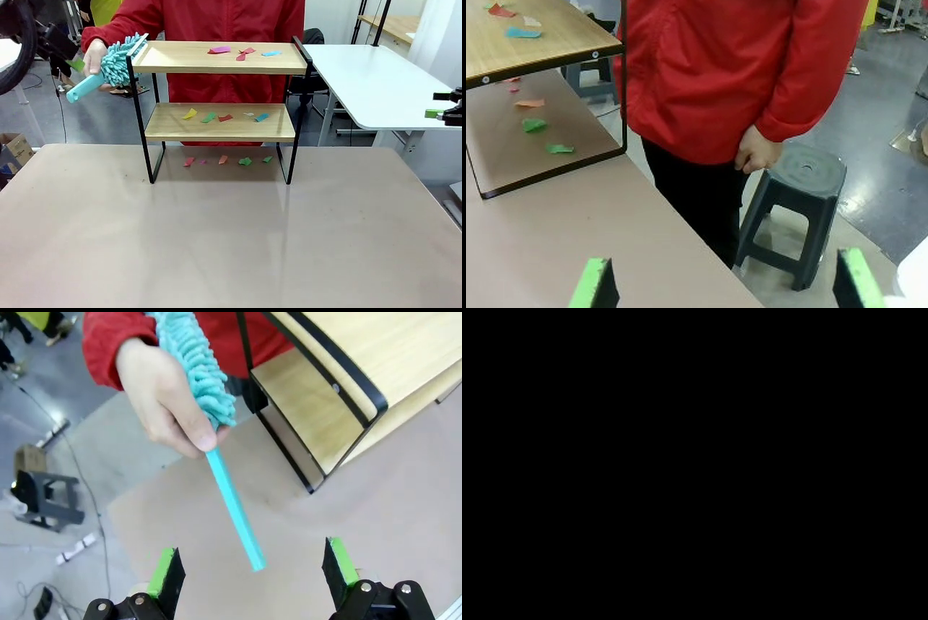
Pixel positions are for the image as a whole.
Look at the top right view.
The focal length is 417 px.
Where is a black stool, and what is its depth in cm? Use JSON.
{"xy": [795, 202], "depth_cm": 126.5}
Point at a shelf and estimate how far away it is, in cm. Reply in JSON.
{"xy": [482, 52], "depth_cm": 43.1}
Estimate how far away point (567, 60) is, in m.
0.447
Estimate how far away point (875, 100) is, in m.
2.724
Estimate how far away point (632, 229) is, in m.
0.461
